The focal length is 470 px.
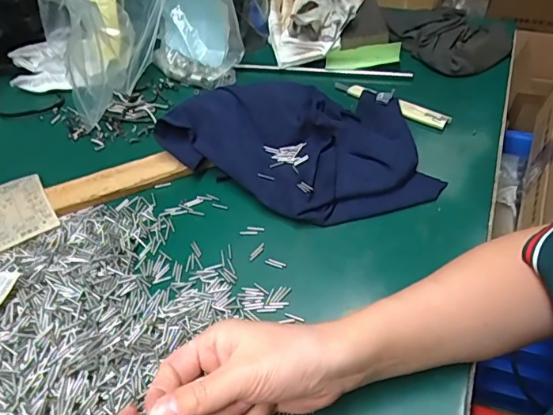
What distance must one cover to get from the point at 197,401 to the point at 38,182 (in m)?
0.348

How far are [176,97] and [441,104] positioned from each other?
32.8cm

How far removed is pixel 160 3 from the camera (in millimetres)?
608

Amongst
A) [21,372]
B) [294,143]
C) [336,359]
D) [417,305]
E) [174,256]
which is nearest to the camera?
[336,359]

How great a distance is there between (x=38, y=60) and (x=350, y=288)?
54.2 cm

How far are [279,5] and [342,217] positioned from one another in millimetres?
369

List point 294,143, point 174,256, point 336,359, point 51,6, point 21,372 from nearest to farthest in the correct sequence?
point 336,359 < point 21,372 < point 174,256 < point 294,143 < point 51,6

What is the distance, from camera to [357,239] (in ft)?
1.443

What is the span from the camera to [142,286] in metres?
0.433

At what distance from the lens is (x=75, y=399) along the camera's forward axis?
35.4 centimetres

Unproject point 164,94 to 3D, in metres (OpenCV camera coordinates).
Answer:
(-0.144, -0.145, 0.608)

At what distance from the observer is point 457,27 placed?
1.937ft

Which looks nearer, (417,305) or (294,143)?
(417,305)

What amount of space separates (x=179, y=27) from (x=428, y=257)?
1.408 ft

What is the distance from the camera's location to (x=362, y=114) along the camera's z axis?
53.5cm

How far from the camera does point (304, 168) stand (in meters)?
0.491

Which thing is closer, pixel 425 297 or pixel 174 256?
pixel 425 297

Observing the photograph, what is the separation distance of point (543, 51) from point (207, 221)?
85.1 centimetres

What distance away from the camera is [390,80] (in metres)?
0.583

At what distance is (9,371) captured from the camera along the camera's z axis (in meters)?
0.377

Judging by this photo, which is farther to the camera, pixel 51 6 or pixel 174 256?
pixel 51 6

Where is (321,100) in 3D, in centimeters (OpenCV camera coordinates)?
(5.1, -12.0, 52.1)

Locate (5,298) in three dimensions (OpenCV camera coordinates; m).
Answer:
(-0.229, 0.077, 0.404)
